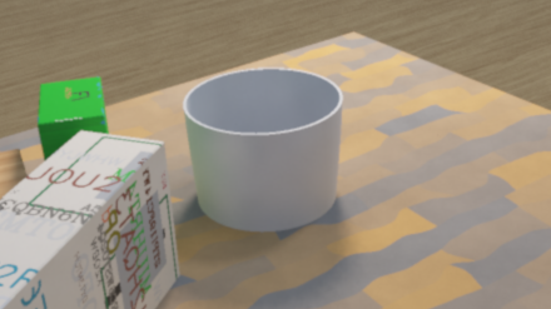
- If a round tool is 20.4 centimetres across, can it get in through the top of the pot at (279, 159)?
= No.
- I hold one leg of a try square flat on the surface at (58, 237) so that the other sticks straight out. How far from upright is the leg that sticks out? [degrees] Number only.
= 1
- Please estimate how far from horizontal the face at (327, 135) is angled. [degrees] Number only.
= 88
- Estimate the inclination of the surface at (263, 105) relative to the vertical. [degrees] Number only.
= 3
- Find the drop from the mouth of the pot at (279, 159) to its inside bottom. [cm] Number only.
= 6.7
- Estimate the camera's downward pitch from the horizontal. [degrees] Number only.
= 28
